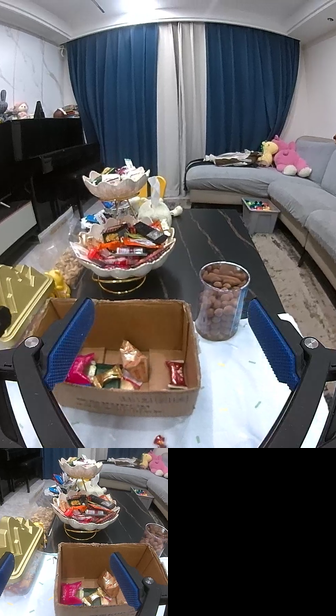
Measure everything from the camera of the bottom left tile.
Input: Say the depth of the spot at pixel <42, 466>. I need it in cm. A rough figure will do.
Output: about 226 centimetres
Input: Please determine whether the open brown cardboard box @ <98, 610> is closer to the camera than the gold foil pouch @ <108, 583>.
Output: yep
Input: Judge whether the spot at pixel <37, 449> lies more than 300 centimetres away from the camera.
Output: nope
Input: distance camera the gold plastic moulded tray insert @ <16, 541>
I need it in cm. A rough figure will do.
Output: about 29 centimetres
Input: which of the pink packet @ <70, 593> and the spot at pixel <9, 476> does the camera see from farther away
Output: the spot at pixel <9, 476>
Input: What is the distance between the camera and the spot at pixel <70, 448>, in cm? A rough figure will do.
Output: about 210 centimetres
